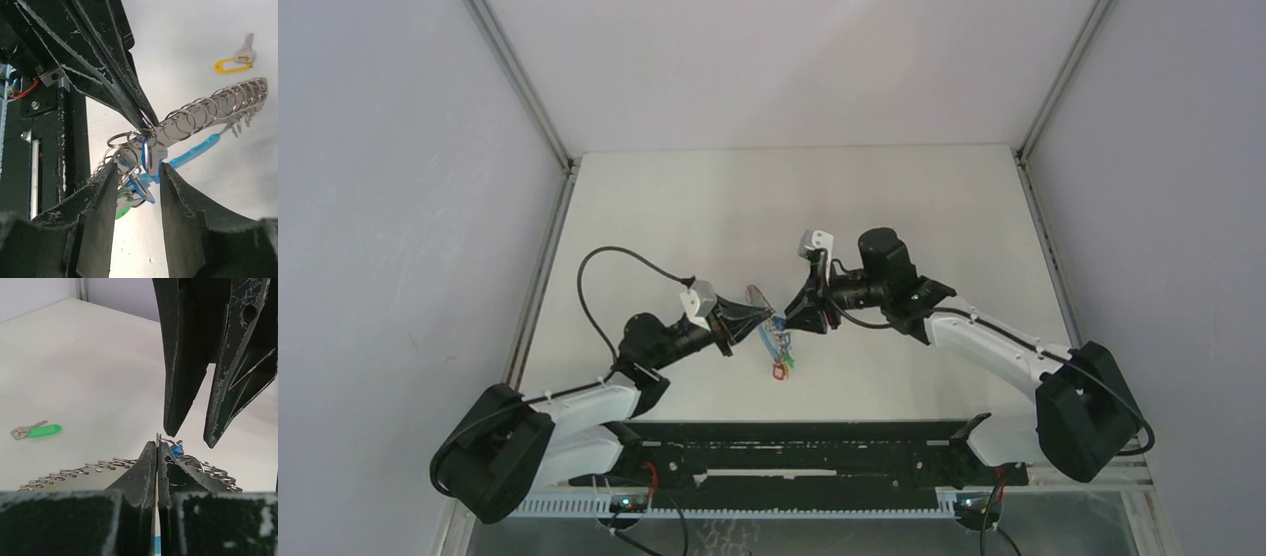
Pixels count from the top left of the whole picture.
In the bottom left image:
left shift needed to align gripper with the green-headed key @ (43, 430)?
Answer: Yes.
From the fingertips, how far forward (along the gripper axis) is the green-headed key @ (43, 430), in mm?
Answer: I'd say 144mm.
